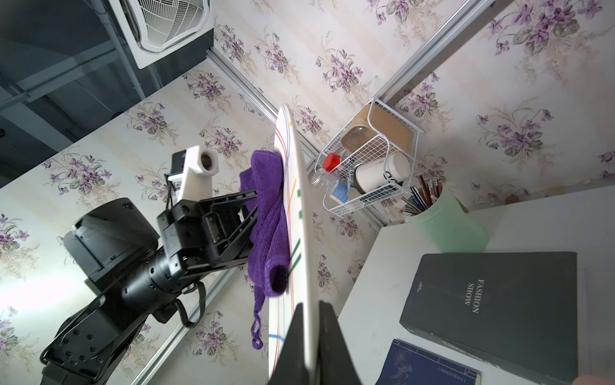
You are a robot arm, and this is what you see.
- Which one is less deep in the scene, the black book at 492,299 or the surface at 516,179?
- The black book at 492,299.
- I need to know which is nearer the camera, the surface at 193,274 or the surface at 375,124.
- The surface at 193,274.
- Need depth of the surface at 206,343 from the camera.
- Around 63.0 cm.
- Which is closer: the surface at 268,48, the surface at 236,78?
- The surface at 268,48.
